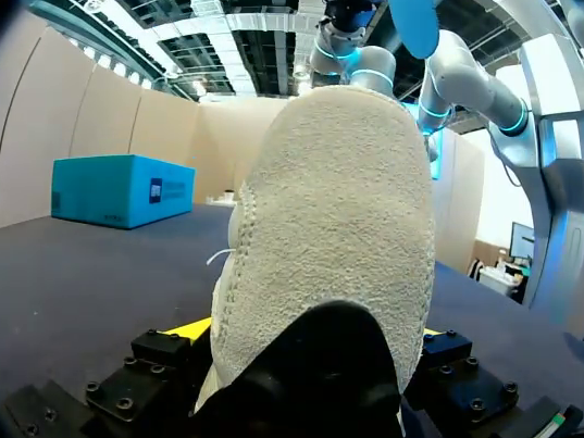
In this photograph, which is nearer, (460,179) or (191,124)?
(460,179)

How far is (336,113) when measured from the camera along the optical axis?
0.209ft

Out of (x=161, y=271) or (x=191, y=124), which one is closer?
(x=161, y=271)

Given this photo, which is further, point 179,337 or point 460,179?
point 460,179

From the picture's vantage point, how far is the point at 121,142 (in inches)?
70.60

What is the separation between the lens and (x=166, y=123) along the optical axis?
2.169 m

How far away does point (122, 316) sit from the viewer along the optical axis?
0.404ft

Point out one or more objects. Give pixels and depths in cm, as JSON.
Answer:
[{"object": "shoe", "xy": [333, 219], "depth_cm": 5.8}]

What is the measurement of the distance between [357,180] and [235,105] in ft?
8.776

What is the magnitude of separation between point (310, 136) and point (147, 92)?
2.801 metres

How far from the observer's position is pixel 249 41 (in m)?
3.597

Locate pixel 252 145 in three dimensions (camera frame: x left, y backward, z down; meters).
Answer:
(0.412, -2.302, -0.775)

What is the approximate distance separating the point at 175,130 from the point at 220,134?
54.9 cm

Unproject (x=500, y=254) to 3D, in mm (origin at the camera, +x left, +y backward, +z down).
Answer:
(-2194, -1656, 337)

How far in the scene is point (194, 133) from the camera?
244.7cm

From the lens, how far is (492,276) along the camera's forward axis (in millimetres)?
1436

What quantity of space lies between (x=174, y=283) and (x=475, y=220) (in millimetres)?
3165

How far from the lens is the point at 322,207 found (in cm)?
5.9
